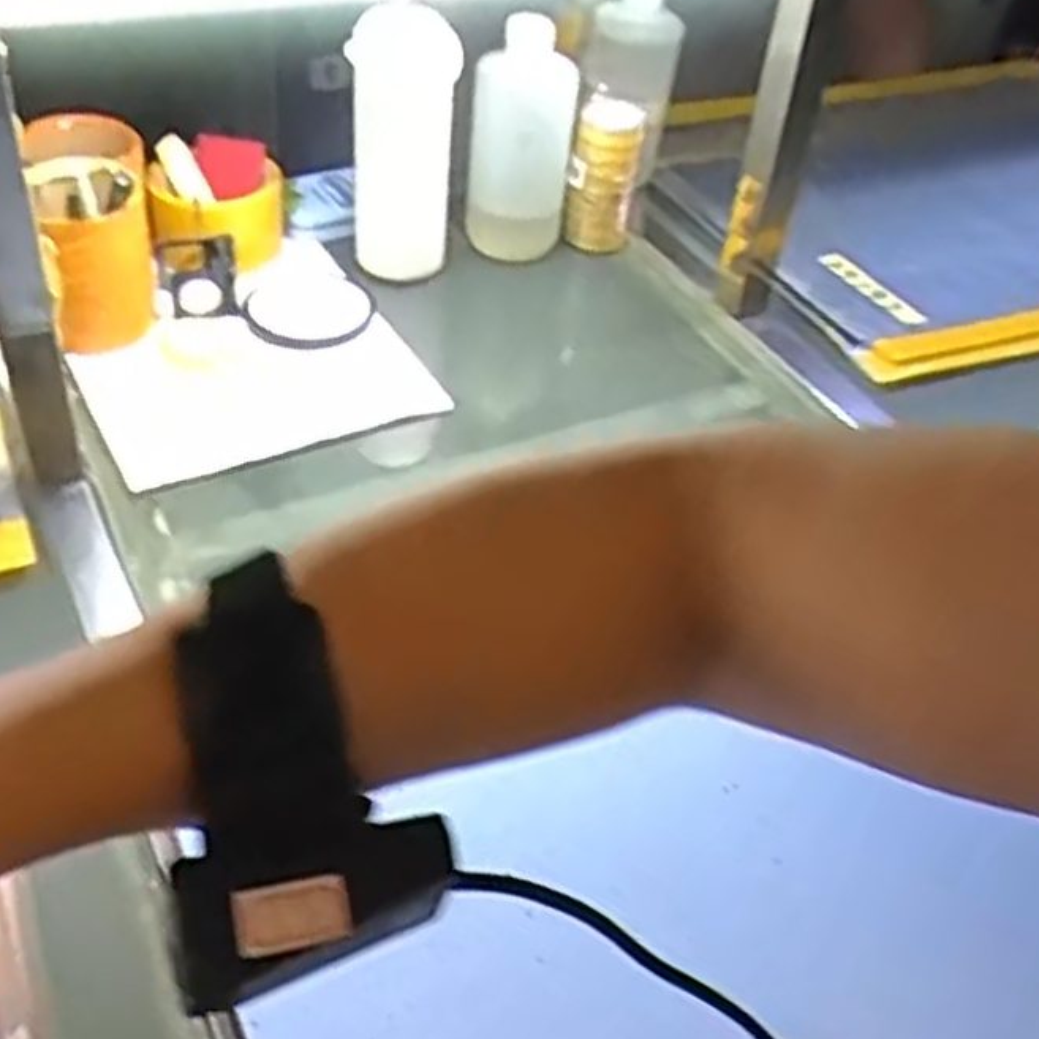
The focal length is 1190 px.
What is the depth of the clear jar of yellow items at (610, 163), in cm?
90.6
